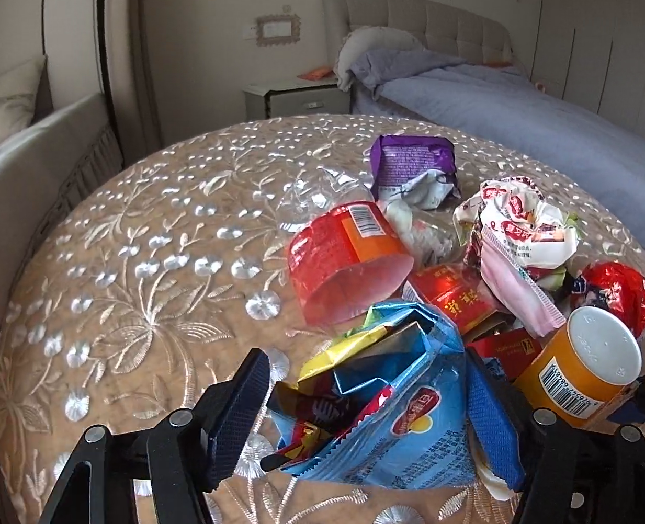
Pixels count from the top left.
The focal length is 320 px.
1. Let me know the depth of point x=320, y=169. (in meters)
Its depth is about 0.379 m.
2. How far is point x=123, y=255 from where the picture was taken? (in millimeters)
About 263 mm.
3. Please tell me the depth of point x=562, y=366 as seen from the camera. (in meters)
The depth is 0.080 m.
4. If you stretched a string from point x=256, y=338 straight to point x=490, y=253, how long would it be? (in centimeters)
roughly 14.9 cm
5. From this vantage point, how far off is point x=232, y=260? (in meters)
I'd estimate 0.251 m.
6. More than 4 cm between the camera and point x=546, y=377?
Yes
